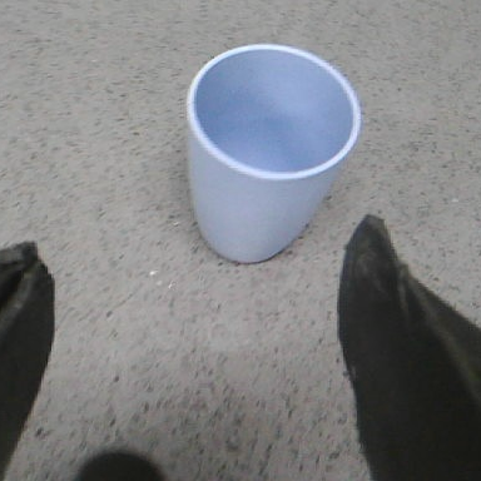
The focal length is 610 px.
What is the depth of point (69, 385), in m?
0.300
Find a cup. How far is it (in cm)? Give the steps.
Pixel: (273, 114)
Edge pixels: (271, 44), (277, 251)
Span in the image = sqrt((277 - 271)**2 + (251 - 44)**2) = 207 px
Actual span ~ 11.0 cm
Distance = focal length * actual span / span in the image = 610 * 11.0 / 207 = 32.4 cm
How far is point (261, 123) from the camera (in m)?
0.336
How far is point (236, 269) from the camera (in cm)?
34.3
